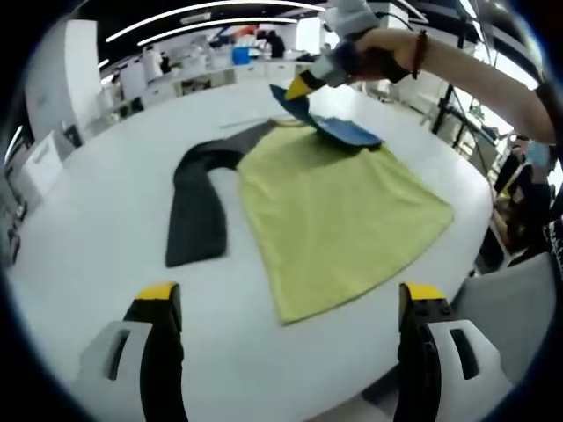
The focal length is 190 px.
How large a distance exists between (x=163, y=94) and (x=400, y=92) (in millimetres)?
3656

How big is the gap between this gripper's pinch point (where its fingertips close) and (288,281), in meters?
0.069

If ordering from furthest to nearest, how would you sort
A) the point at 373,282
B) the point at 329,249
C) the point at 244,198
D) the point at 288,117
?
1. the point at 288,117
2. the point at 244,198
3. the point at 329,249
4. the point at 373,282

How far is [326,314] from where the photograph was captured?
16.3cm

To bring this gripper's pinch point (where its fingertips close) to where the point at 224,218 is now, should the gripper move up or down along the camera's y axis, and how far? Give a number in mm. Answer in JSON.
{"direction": "up", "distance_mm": 36}

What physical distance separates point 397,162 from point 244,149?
0.318 metres

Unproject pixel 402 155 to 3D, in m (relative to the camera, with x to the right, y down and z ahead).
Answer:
(0.271, -0.126, 0.375)

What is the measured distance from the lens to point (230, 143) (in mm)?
350

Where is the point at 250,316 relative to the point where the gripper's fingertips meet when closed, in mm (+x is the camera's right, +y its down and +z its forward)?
(-35, 57, 35)

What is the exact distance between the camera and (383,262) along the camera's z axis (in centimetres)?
20.0

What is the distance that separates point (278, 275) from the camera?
191 millimetres

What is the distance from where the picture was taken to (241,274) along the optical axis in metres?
0.189

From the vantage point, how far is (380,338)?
141 millimetres

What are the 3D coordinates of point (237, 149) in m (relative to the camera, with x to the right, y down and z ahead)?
(-0.095, -0.108, 0.329)

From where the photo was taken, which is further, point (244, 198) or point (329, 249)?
point (244, 198)

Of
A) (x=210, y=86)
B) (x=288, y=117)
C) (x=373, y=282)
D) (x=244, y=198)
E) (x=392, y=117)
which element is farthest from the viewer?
(x=210, y=86)

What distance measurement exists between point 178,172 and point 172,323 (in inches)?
11.31

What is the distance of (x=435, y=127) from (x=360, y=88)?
192.5 centimetres

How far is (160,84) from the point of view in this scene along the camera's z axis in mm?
1350

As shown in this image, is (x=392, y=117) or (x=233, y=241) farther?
(x=392, y=117)

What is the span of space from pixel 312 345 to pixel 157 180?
0.358 m

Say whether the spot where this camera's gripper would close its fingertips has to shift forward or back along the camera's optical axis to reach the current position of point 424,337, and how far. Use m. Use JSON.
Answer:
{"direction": "back", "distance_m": 0.076}

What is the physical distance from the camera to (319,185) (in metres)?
0.282

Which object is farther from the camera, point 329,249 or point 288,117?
point 288,117

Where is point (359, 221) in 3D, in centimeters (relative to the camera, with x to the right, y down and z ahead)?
(9.5, 1.9, 24.0)

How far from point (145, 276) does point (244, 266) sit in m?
0.135

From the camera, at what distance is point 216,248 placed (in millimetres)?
207
